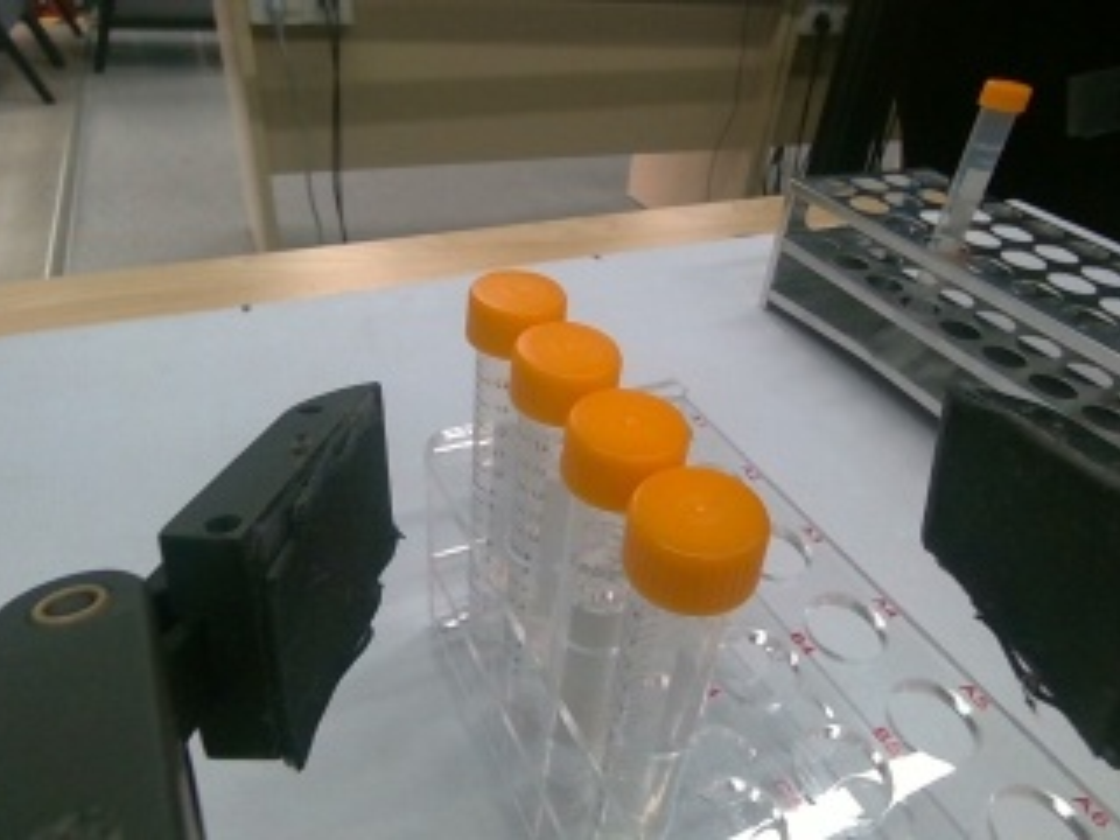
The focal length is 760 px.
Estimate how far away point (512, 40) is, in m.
1.464
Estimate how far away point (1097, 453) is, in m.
0.080
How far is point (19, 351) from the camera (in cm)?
32.7
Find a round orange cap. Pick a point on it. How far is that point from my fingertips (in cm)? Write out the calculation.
Where the fingertips would meet: pixel (648, 433), depth ≈ 11.2 cm
Round orange cap: pixel (624, 446), depth ≈ 12.1 cm
Ahead = object depth - fingertip depth = 12.1 - 11.2 = 0.9 cm
Right of the fingertips ≈ -0.3 cm
Down from the fingertips ≈ 0.2 cm
Straight-line distance = √(ahead² + right² + down²) = √(0.9² + (-0.3)² + 0.2²) = 1.0 cm
